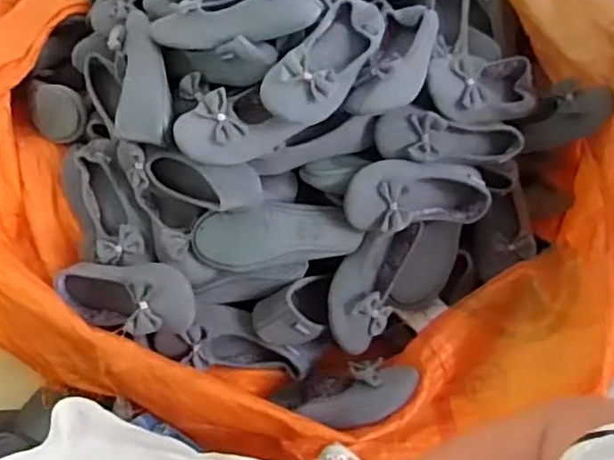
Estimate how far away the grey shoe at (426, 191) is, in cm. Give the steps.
Edges: (344, 197), (491, 197)
Actual span parallel to the image plane ≈ 21.0 cm
Span in pixels = 491 − 344 = 147 px
Focal length ≈ 630 px
Depth = focal length × actual span ÷ span in pixels = 630 × 21.0 ÷ 147 = 90.0 cm
